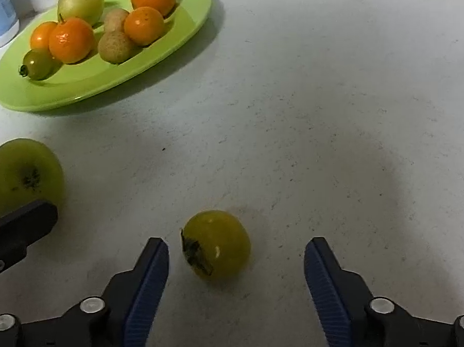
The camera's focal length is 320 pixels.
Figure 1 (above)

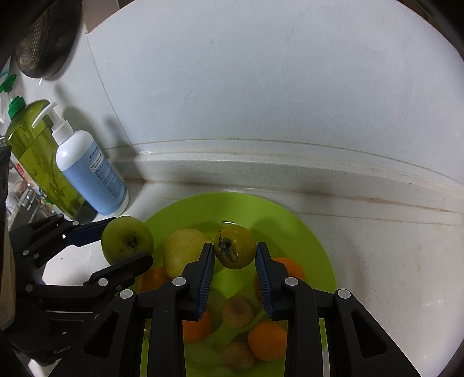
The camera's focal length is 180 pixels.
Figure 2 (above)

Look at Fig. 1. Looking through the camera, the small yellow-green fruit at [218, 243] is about 11.6 centimetres away.
